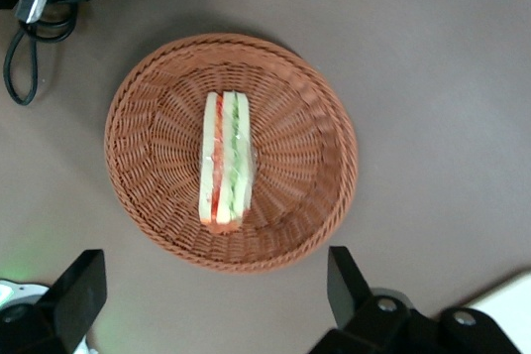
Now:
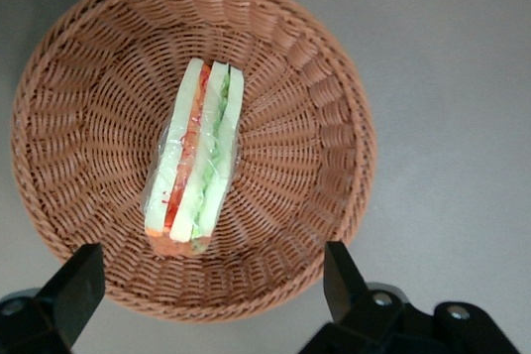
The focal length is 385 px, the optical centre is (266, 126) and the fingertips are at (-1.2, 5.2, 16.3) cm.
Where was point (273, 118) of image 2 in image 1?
[278, 119]
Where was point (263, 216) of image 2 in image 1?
[289, 190]
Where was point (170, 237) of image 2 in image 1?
[217, 222]
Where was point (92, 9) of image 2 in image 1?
[135, 81]
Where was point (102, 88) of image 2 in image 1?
[156, 126]
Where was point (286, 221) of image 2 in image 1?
[308, 189]
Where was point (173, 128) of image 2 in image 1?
[205, 149]
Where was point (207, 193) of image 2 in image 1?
[235, 188]
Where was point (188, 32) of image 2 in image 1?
[202, 74]
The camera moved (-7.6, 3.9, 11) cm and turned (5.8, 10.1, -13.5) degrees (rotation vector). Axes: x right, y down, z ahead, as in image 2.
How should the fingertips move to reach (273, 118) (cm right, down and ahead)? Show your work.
In image 1: (278, 119)
Lens distortion: small
With the camera's turn undone = (278, 119) rotated by (-5.8, -10.1, 13.5) degrees = (207, 153)
Disparity in x = 207 - 273 = -66 px
Pixels from centre = 207 - 266 = -59 px
Depth = (focal length · move right - pixels from centre · move ahead) / disparity = (385 · (-7.6) - (-59) · 11) / (-66) = (-2926 - (-649)) / (-66) = -2277 / (-66) = 34.5 cm
Right of the camera = (x - centre x) · depth / focal length = (273 - 266) · 34.5 / 385 = 0.6 cm
Down from the camera = (y - centre y) · depth / focal length = (118 - 126) · 34.5 / 385 = -0.7 cm
From the fingertips = (right, down, depth) - fingertips = (0.6, -0.7, 34.5) - (-1.2, 5.2, 16.3) = (1.8, -5.9, 18.2) cm
Between the fingers? no
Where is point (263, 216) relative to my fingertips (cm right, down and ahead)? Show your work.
In image 1: (289, 190)
Lens distortion: small
With the camera's turn undone = (289, 190) rotated by (-5.8, -10.1, 13.5) degrees = (200, 227)
Disparity in x = 200 - 263 = -63 px
Pixels from centre = 200 - 266 = -66 px
Depth = (focal length · move right - pixels from centre · move ahead) / disparity = (385 · (-7.6) - (-66) · 11) / (-63) = (-2926 - (-726)) / (-63) = -2200 / (-63) = 34.9 cm
Right of the camera = (x - centre x) · depth / focal length = (263 - 266) · 34.9 / 385 = -0.3 cm
Down from the camera = (y - centre y) · depth / focal length = (216 - 126) · 34.9 / 385 = 8.2 cm
From the fingertips = (right, down, depth) - fingertips = (-0.3, 8.2, 34.9) - (-1.2, 5.2, 16.3) = (0.9, 3.0, 18.6) cm
Between the fingers? no
